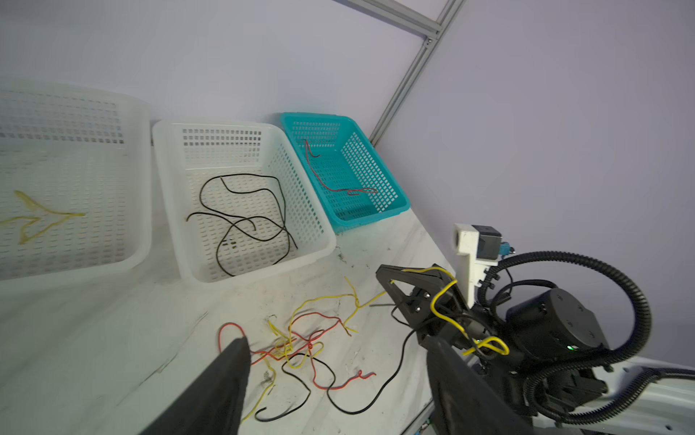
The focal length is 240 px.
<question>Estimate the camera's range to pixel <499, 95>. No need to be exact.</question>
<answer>approximately 64 cm</answer>
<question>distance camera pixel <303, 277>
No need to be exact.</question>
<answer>approximately 53 cm</answer>
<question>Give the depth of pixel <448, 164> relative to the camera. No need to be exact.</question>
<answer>approximately 78 cm</answer>
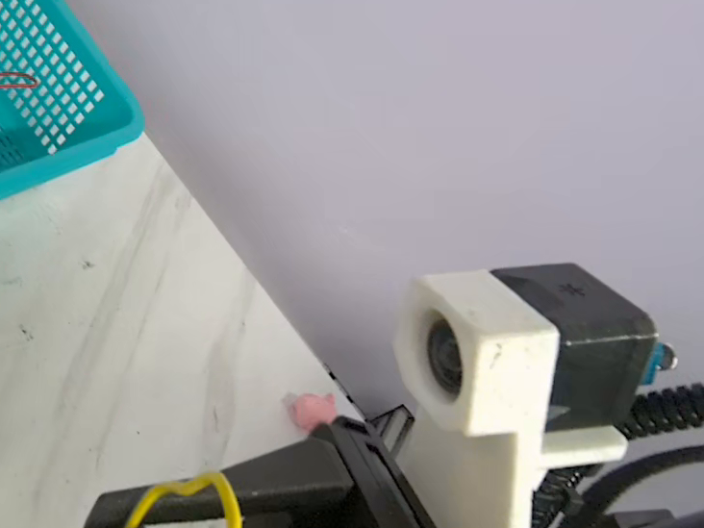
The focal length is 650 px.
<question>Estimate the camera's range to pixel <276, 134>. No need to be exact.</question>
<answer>approximately 73 cm</answer>
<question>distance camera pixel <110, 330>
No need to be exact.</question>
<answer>approximately 52 cm</answer>
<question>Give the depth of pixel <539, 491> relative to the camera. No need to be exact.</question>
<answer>approximately 20 cm</answer>
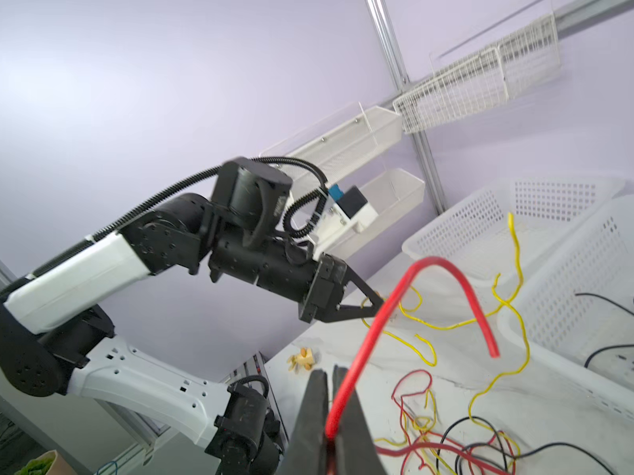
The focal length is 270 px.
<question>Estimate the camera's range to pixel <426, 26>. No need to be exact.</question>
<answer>approximately 64 cm</answer>
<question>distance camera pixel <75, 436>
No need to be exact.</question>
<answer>approximately 80 cm</answer>
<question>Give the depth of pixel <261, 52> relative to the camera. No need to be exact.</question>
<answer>approximately 64 cm</answer>
